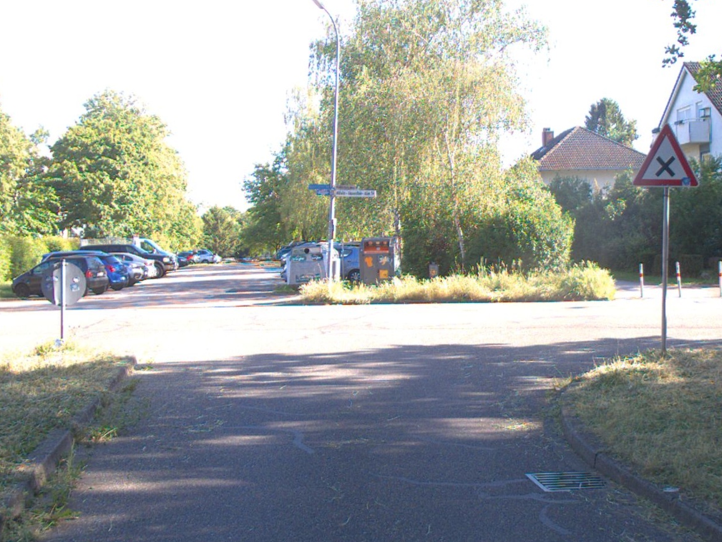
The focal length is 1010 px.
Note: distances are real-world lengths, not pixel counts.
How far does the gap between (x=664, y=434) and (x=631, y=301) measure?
725 inches

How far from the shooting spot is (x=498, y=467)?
7252 millimetres

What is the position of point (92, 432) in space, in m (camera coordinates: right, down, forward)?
(-2.18, 1.26, 8.45)

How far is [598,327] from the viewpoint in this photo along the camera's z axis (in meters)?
18.0

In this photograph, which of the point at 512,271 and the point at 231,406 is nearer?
the point at 231,406

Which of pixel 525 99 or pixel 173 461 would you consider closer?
pixel 173 461

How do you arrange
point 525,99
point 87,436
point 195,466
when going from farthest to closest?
point 525,99
point 87,436
point 195,466

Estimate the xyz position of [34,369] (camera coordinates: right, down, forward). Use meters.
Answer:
(-4.17, 1.20, 13.30)

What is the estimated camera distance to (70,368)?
12.8m

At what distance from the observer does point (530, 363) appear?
13.4 metres

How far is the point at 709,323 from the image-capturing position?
59.7ft

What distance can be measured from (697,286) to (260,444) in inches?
974

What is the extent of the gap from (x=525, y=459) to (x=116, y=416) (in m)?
4.08

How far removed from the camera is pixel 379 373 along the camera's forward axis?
12761 mm

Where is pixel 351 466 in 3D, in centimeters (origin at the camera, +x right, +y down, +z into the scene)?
(-7, 137, 749)

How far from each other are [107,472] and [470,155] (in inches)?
1114

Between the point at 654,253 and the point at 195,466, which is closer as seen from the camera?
the point at 195,466

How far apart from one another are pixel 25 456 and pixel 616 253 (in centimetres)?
3898

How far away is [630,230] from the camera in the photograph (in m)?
44.6

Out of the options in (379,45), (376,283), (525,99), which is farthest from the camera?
(525,99)

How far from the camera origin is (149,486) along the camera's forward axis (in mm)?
7001

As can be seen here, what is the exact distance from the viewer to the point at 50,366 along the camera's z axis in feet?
43.8

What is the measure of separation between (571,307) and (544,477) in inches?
655
